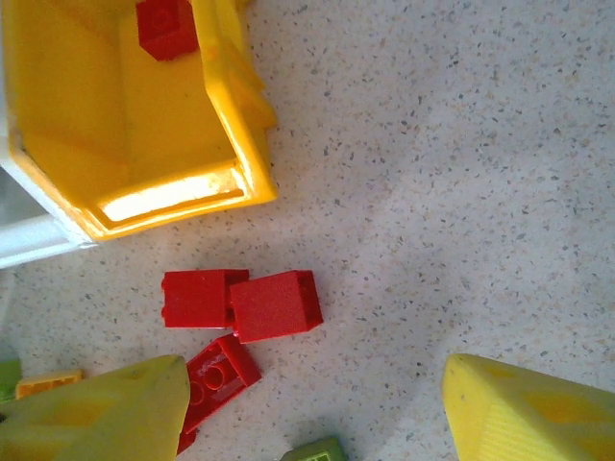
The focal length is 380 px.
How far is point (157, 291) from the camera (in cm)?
24.9
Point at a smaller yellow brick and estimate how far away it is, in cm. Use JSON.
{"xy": [35, 384], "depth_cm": 23.5}
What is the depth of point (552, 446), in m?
0.05
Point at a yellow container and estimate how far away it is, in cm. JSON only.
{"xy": [139, 143], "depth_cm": 25.8}
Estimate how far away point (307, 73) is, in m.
0.23
